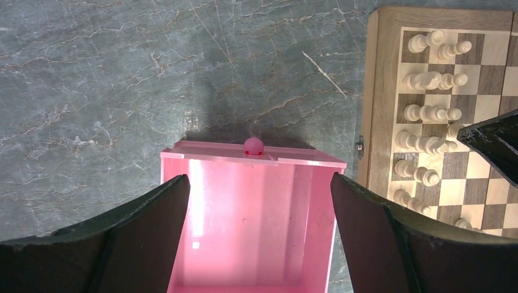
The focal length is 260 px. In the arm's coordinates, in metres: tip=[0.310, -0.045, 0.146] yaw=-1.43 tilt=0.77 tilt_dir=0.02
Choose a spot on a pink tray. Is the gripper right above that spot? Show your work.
Pink tray: at (256, 245)
Spot straight below the gripper: (252, 162)
Error right in the picture ≈ 0.009 m
Error up in the picture ≈ -0.108 m
Picture right, in the arm's axes = (cos(yaw), sin(yaw)) = (cos(-1.43), sin(-1.43)) = (0.140, -0.990)
Picture up, in the arm's axes = (-sin(yaw), cos(yaw)) = (0.990, 0.140)
Move = error right × picture right + error up × picture up = 0.009 × (0.140, -0.990) + (-0.108) × (0.990, 0.140) = (-0.106, -0.024) m
Goal = tip + move = (0.310, -0.045) + (-0.106, -0.024) = (0.204, -0.069) m
Distance to move = √((-0.106)² + (-0.024)²) = 0.109 m
Lined up (within 0.02 m)? 0.109 ≥ 0.02, so no
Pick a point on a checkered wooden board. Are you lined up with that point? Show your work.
Checkered wooden board: at (473, 195)
Spot straight below the gripper: (252, 162)
Error right in the picture ≈ 0.255 m
Error up in the picture ≈ -0.054 m
Picture right, in the arm's axes = (cos(yaw), sin(yaw)) = (cos(-1.43), sin(-1.43)) = (0.140, -0.990)
Picture up, in the arm's axes = (-sin(yaw), cos(yaw)) = (0.990, 0.140)
Move = error right × picture right + error up × picture up = 0.255 × (0.140, -0.990) + (-0.054) × (0.990, 0.140) = (-0.018, -0.260) m
Goal = tip + move = (0.310, -0.045) + (-0.018, -0.260) = (0.292, -0.305) m
Distance to move = √((-0.018)² + (-0.260)²) = 0.261 m
Lined up (within 0.02 m)? 0.261 ≥ 0.02, so no
